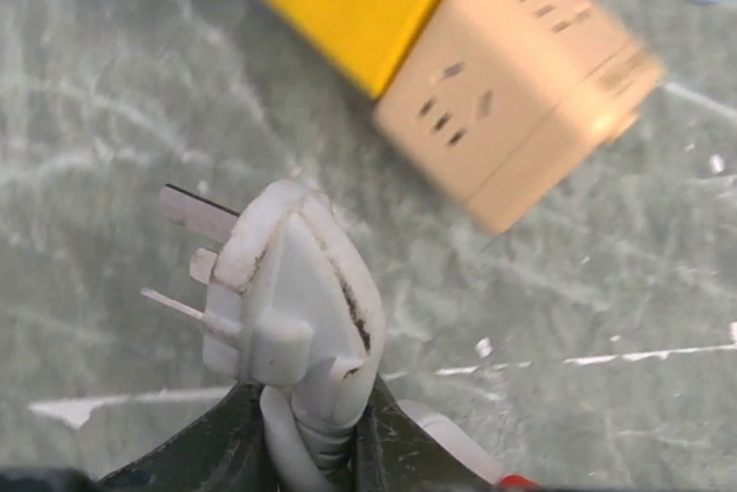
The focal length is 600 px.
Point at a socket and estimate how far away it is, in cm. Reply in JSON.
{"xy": [526, 78], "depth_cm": 15.5}
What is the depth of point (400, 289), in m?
0.24
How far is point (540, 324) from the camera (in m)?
0.25
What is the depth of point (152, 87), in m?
0.23
